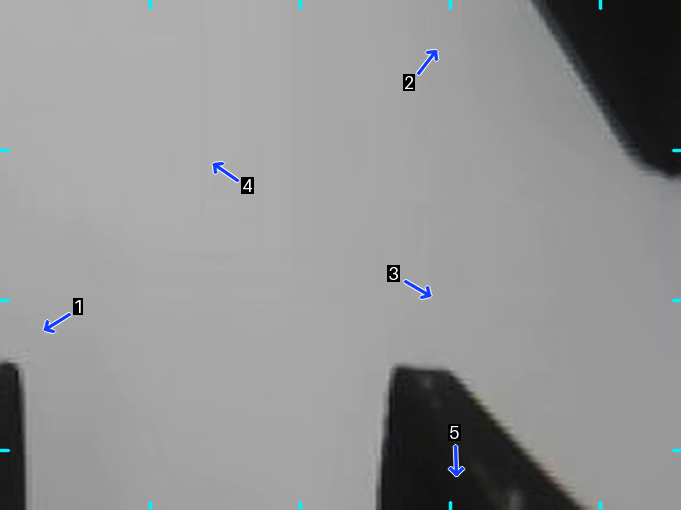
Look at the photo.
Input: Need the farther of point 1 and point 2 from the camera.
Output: Point 2 is more distant.
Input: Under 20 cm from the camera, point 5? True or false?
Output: True
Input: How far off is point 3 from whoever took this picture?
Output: Maybe 42.1 cm.
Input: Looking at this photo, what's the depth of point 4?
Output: 43.8 cm.
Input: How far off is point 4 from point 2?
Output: Best guess: 9.9 cm.
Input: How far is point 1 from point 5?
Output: roughly 31.3 cm
